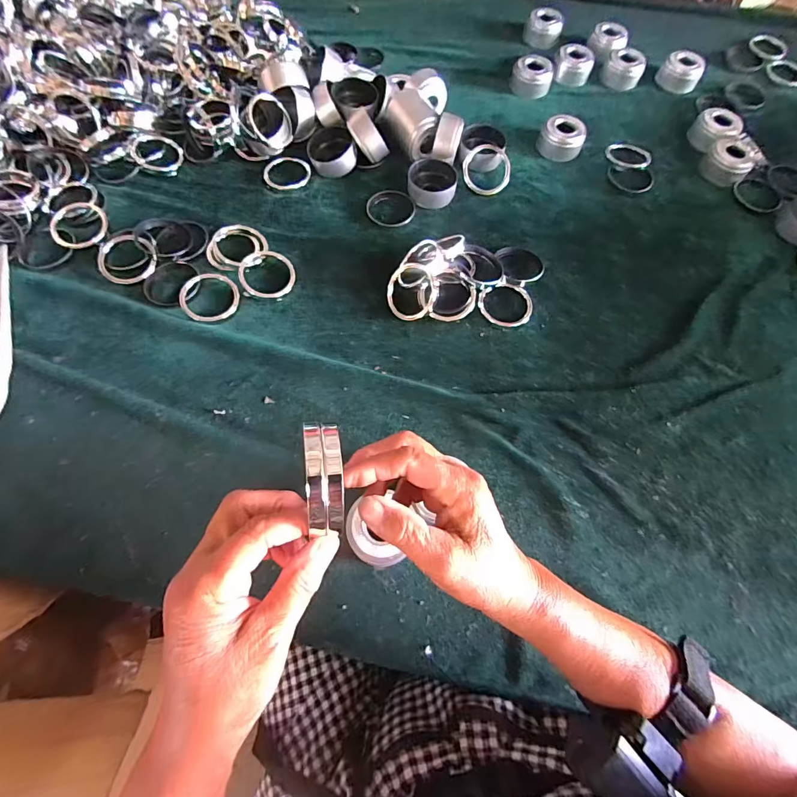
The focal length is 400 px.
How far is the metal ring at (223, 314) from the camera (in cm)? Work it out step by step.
Endpoints: (178, 298), (240, 298)
Real size ≈ 7.7 cm
Size in the image = 240 - 178 = 62 px
Distance from the camera = focal length · real size / size in the image = 400 · 7.7 / 62 = 49.7 cm
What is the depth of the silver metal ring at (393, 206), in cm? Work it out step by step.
Endpoints: (365, 209), (416, 209)
Real size ≈ 7.2 cm
Size in the image = 416 - 365 = 51 px
Distance from the camera = focal length · real size / size in the image = 400 · 7.2 / 51 = 56.5 cm
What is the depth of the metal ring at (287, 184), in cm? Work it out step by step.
Endpoints: (262, 174), (311, 174)
Real size ≈ 7.4 cm
Size in the image = 311 - 262 = 49 px
Distance from the camera = focal length · real size / size in the image = 400 · 7.4 / 49 = 60.4 cm
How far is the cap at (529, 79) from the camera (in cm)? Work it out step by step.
Endpoints: (532, 54), (532, 99)
Real size ≈ 7.8 cm
Size in the image = 99 - 54 = 45 px
Distance from the camera = focal length · real size / size in the image = 400 · 7.8 / 45 = 69.3 cm
